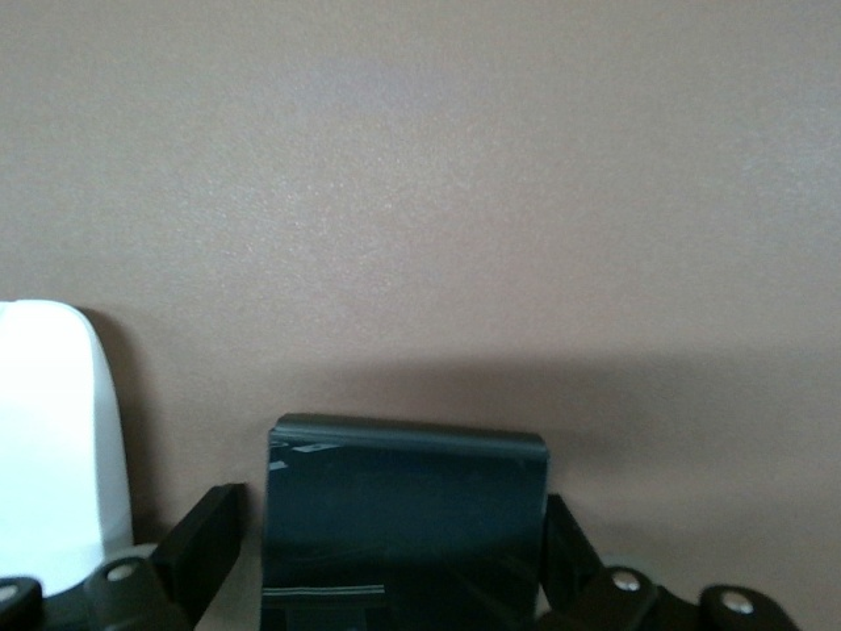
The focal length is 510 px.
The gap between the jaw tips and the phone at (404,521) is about 3.6 cm.
